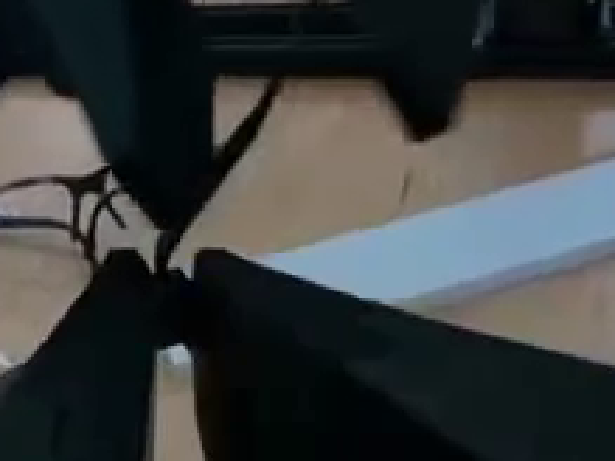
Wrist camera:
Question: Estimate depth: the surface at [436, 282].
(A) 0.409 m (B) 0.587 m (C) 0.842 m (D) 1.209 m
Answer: A

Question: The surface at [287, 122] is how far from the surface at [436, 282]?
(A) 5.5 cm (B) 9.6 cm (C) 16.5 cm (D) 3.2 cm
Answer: C

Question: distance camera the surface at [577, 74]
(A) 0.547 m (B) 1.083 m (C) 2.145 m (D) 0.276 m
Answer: A

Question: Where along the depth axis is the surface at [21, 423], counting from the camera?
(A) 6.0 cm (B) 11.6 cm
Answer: A

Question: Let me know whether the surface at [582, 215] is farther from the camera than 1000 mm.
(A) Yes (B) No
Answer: B

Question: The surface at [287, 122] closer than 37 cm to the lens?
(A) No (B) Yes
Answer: A

